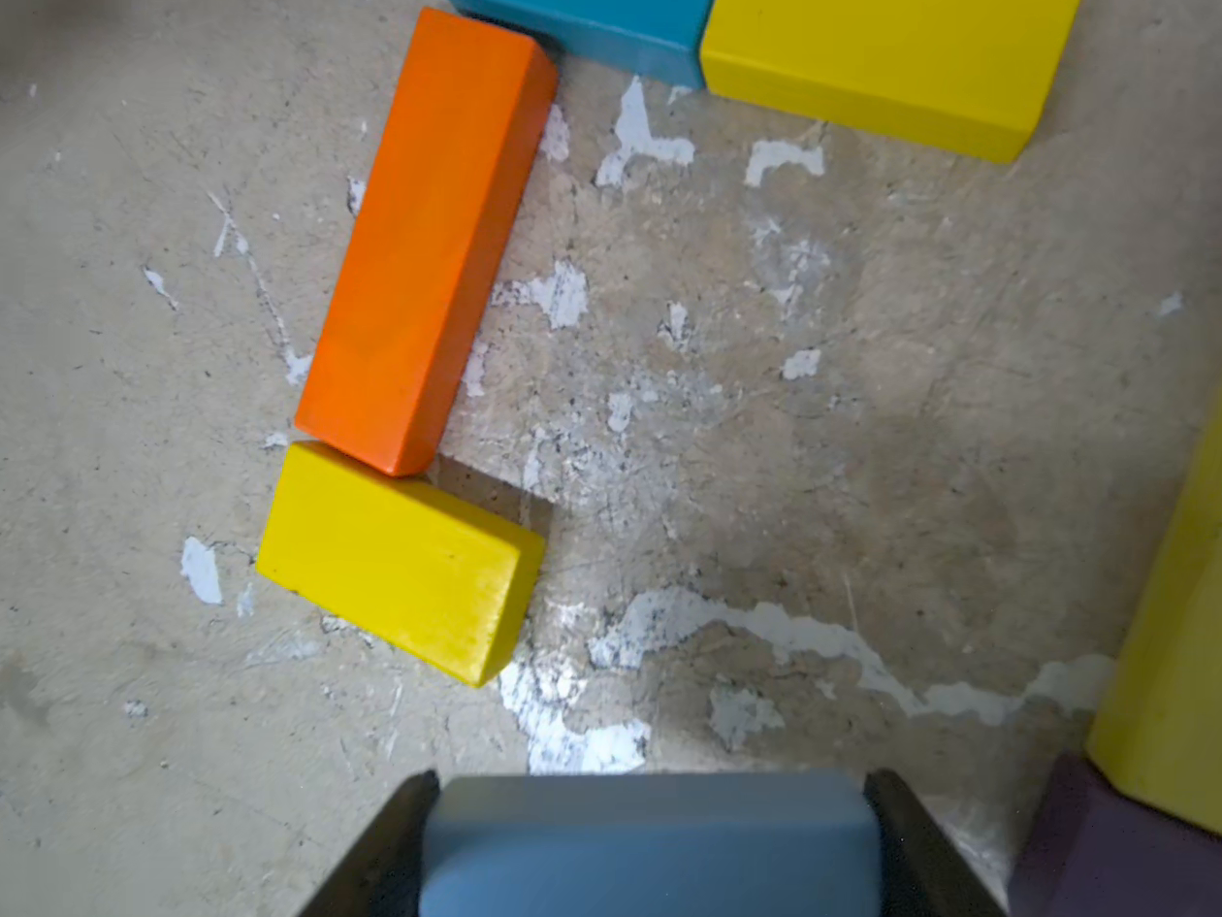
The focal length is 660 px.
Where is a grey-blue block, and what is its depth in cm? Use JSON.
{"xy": [669, 896], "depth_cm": 8.5}
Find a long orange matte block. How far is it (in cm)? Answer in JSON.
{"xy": [475, 91], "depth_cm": 13.5}
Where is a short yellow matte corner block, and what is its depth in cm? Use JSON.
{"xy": [398, 556], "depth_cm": 13.9}
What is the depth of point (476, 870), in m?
0.084
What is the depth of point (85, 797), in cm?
18.2
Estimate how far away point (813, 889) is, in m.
0.085
